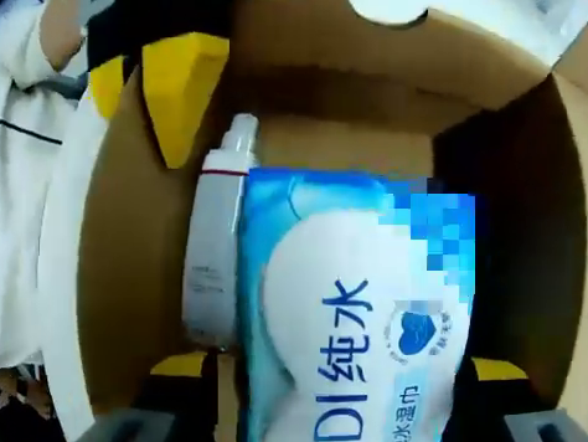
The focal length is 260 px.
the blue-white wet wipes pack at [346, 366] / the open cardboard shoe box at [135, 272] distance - 3.1 inches.
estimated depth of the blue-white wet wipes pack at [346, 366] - 2.7 inches.
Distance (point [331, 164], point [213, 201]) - 2.6 inches.
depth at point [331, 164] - 5.6 inches.
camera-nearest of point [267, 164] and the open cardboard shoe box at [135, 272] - The open cardboard shoe box at [135, 272].
